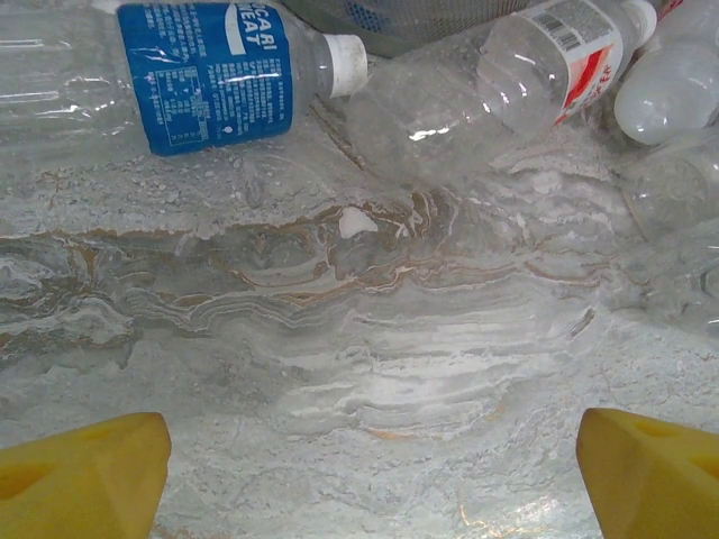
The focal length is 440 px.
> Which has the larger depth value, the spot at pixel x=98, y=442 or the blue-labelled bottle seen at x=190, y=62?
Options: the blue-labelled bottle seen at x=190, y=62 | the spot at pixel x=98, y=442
the blue-labelled bottle seen at x=190, y=62
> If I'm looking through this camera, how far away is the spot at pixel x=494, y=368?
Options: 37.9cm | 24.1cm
24.1cm
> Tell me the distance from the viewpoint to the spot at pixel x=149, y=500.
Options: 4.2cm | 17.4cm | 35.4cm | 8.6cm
8.6cm
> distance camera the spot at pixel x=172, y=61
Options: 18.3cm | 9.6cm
18.3cm
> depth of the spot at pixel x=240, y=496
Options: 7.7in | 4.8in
7.7in
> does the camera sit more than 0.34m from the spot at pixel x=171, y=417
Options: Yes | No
No
